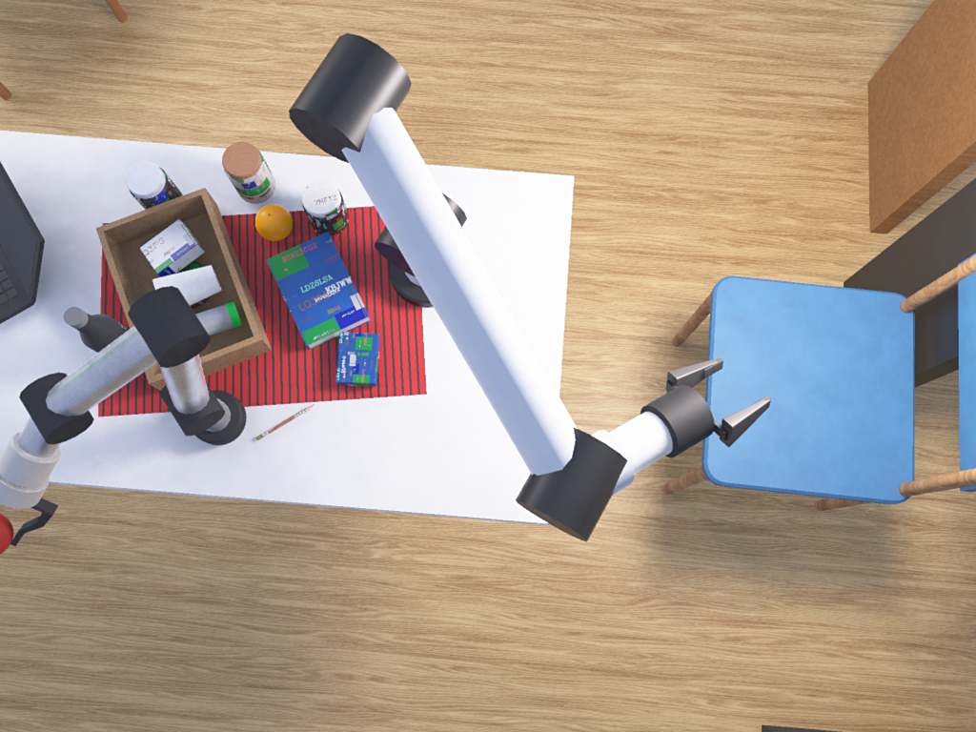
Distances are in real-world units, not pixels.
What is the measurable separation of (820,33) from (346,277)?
1.69 meters

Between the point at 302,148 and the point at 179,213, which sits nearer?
the point at 179,213

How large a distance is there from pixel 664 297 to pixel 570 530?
1328 mm

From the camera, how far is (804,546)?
7.260ft

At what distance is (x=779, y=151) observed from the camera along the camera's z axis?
2444 mm

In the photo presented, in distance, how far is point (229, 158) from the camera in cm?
155.4

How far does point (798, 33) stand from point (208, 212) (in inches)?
70.18

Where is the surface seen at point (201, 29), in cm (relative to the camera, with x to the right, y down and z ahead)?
(-79.9, -94.0, 251.1)

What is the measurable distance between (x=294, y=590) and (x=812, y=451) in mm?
1237

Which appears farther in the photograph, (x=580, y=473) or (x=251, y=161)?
(x=251, y=161)

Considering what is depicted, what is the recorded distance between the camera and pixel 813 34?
252.2 centimetres

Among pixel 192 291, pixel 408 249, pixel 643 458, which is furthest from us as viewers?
pixel 192 291

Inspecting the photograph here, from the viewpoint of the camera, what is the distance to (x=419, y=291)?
5.216ft

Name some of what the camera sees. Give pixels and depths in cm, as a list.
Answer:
- box [357, 359]: 156.9 cm

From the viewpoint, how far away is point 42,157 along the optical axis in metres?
1.68

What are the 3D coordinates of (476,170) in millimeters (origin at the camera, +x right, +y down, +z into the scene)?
(-22, -365, 1680)

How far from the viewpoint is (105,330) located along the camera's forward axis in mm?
1439

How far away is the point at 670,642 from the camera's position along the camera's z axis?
2.16 metres
